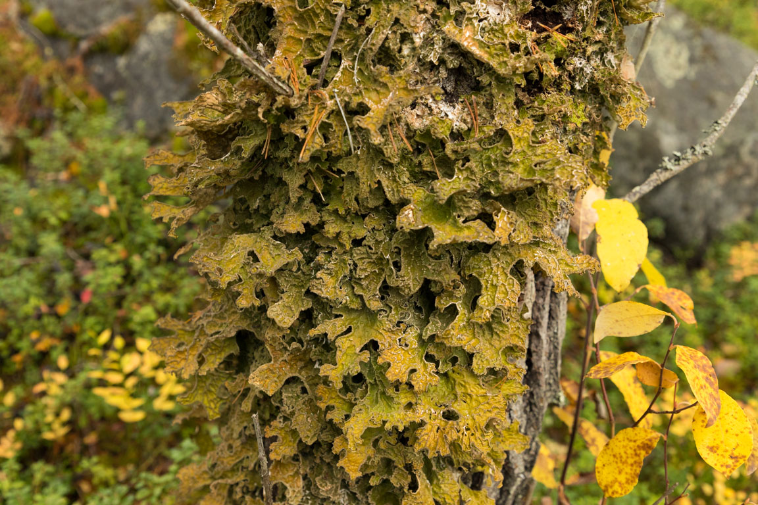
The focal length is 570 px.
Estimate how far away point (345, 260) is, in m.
0.261
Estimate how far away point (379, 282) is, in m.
0.258
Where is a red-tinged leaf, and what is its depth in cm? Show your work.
Pixel: (724, 436)
Edges: (718, 391), (728, 478)
Size in pixels = √((728 - 718)² + (478 - 391)²) = 88 px
Actual size ≈ 4.0 cm
Depth = focal length × actual size / size in pixels = 570 × 4.0 / 88 = 25.9 cm
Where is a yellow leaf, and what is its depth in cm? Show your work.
Pixel: (619, 241)
Edges: (615, 198), (623, 290)
Size in pixels = √((623 - 615)² + (290 - 198)²) = 92 px
Actual size ≈ 4.8 cm
Depth = focal length × actual size / size in pixels = 570 × 4.8 / 92 = 29.7 cm
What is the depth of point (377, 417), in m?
0.254
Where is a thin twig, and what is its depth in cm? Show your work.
Pixel: (579, 393)
Edges: (564, 485), (593, 305)
Size in pixels = √((593 - 564)² + (485 - 305)²) = 182 px
Actual size ≈ 11.4 cm
Depth = focal length × actual size / size in pixels = 570 × 11.4 / 182 = 35.7 cm
